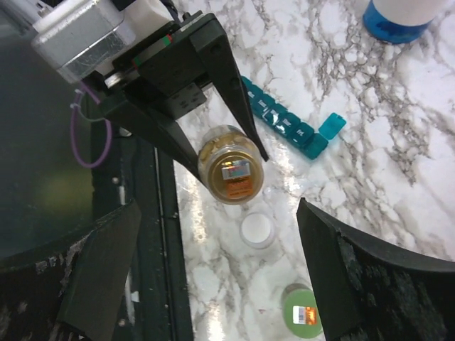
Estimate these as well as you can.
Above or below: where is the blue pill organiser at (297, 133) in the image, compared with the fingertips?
Above.
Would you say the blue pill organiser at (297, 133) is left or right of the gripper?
Right.
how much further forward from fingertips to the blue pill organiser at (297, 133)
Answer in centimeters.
26.4 centimeters.
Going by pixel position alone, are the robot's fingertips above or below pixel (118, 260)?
Above.
